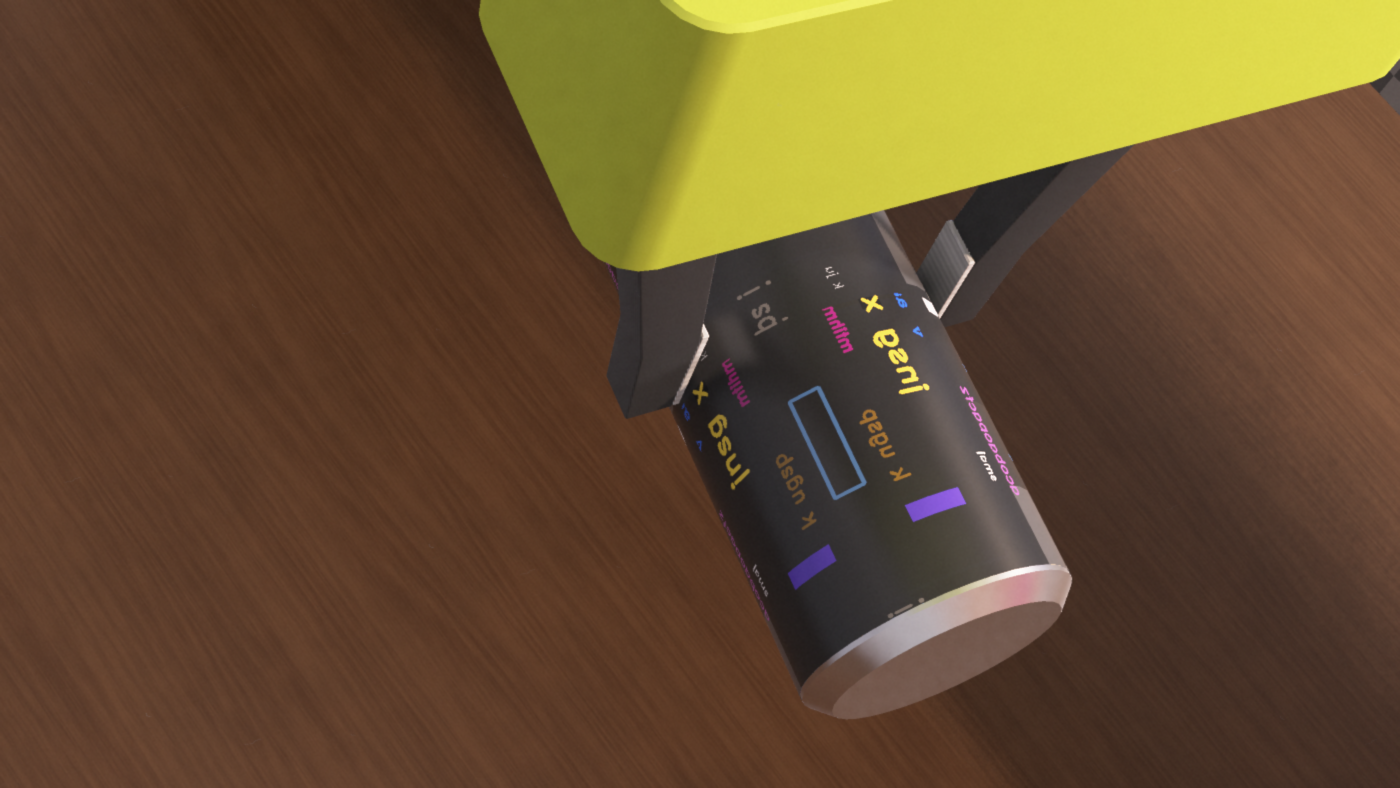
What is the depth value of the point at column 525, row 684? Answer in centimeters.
133.8 cm
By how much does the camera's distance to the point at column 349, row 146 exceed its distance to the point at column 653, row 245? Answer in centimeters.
119.3 cm
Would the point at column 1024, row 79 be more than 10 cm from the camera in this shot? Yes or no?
yes
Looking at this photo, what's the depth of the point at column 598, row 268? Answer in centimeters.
148.6 cm
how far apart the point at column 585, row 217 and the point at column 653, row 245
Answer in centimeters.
1.0 cm
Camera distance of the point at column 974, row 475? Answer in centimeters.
38.5 cm
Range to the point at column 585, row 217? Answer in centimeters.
29.7 cm
